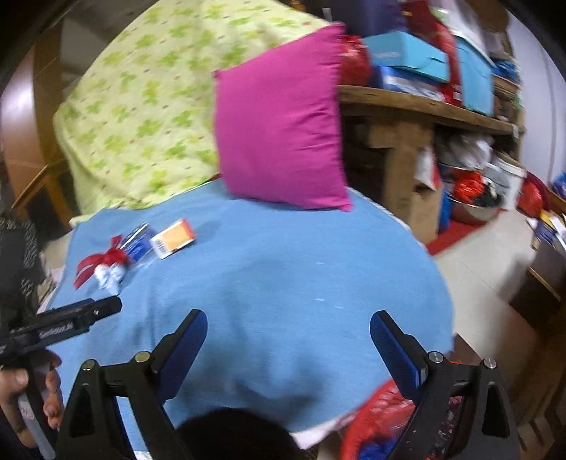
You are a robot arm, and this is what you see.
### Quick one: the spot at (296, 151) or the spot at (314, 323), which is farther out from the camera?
the spot at (296, 151)

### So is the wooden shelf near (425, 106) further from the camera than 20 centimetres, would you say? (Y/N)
Y

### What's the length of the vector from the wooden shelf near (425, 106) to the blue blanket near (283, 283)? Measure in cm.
55.9 centimetres

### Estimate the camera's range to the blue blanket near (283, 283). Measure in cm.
30.4 centimetres

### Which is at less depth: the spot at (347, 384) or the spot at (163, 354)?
the spot at (163, 354)

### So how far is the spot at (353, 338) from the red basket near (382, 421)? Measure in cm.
13.0 centimetres

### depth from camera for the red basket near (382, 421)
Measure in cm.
19.3 centimetres

